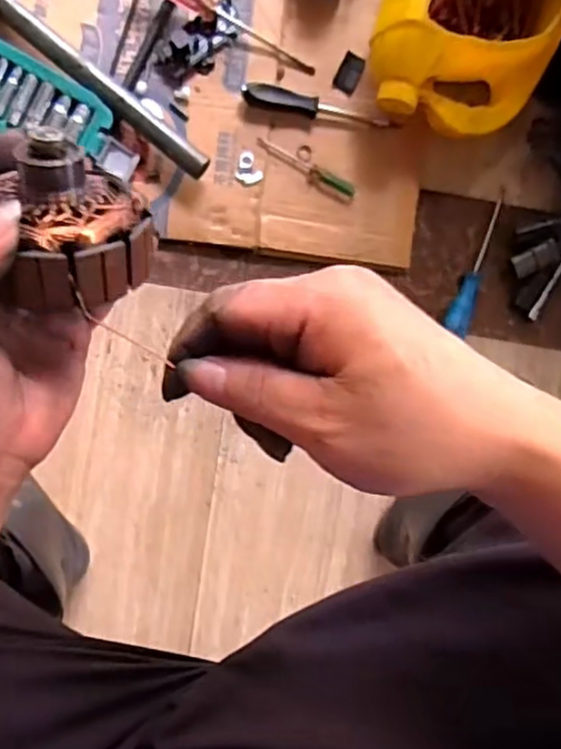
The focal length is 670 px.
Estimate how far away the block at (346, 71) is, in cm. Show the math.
Edges: (359, 55), (340, 92)
Actual size ≈ 4.5 cm
Size in the image = √((359 - 340)² + (92 - 55)²) = 42 px
Depth = focal length × actual size / size in the image = 670 × 4.5 / 42 = 71.8 cm
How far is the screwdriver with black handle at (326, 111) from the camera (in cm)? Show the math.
Edges: (241, 97), (392, 123)
Actual size ≈ 16.0 cm
Size in the image = √((392 - 241)² + (123 - 97)²) = 153 px
Depth = focal length × actual size / size in the image = 670 × 16.0 / 153 = 70.1 cm
